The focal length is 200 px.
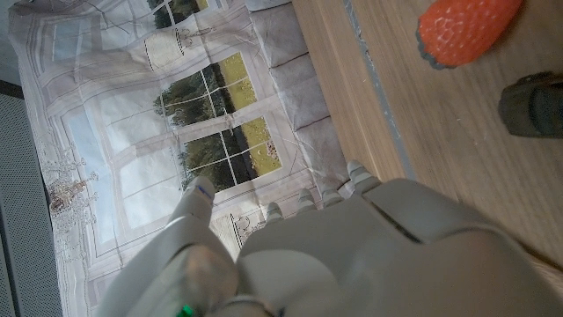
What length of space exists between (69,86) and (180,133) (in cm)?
38.0

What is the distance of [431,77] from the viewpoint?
0.592ft

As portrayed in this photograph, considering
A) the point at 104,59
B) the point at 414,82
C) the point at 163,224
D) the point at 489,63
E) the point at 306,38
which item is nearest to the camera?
the point at 489,63

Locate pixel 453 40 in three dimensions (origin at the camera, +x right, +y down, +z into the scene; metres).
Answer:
(0.105, -0.067, 0.117)

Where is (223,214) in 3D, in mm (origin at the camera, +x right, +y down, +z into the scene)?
(-135, 116, 487)

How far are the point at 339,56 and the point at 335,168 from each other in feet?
0.840

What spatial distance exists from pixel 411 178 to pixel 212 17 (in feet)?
2.252

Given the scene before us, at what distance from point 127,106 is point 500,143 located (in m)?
0.716

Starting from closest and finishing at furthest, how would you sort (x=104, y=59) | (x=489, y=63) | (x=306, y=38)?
1. (x=489, y=63)
2. (x=306, y=38)
3. (x=104, y=59)

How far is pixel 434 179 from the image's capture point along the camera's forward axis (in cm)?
21.7

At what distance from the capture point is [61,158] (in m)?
0.577

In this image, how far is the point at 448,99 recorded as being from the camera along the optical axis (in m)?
0.171

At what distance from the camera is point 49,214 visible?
0.595 metres

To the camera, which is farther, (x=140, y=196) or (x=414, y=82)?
(x=140, y=196)

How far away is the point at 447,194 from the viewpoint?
0.671ft

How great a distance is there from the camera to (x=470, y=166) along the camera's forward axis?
0.553ft

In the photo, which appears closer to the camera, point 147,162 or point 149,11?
point 147,162

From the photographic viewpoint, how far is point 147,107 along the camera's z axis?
54.5 cm

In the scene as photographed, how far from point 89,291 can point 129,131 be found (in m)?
0.410

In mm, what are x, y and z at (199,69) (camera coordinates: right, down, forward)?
(-233, -258, 583)

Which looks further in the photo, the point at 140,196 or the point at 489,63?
the point at 140,196

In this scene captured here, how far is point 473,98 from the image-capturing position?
0.149 m

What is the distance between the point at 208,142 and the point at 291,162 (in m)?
0.229
